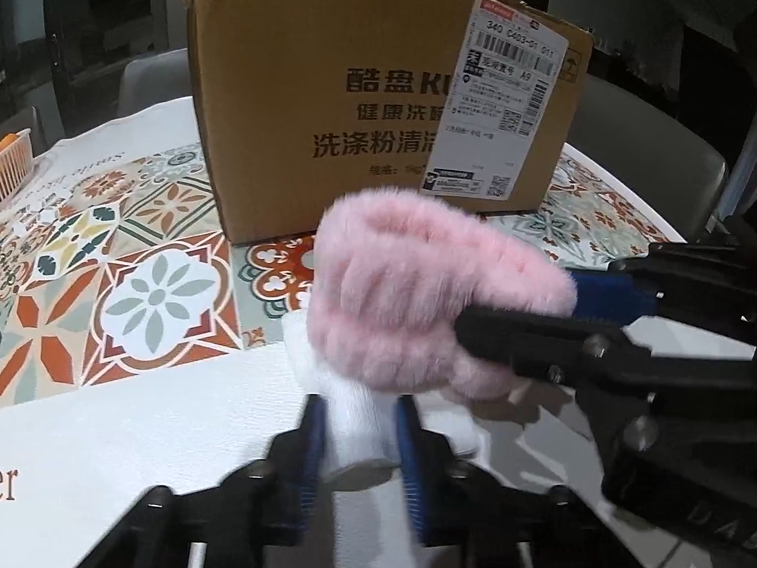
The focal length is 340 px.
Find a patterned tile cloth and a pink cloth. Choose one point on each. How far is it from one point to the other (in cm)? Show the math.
Patterned tile cloth: at (114, 277), depth ≈ 16.8 cm
Pink cloth: at (401, 262), depth ≈ 9.6 cm
Offset across the image ≈ 16.1 cm
Depth offset = 16.8 - 9.6 = 7.2 cm
Straight-line distance = √(offset across the image² + depth offset²) = √(16.1² + 7.2²) = 17.6 cm
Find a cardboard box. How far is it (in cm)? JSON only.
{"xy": [315, 61], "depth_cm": 11.6}
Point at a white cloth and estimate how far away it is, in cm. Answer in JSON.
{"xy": [361, 434], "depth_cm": 11.0}
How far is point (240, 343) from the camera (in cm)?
14.5
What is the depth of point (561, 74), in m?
0.140
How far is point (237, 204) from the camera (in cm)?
16.1
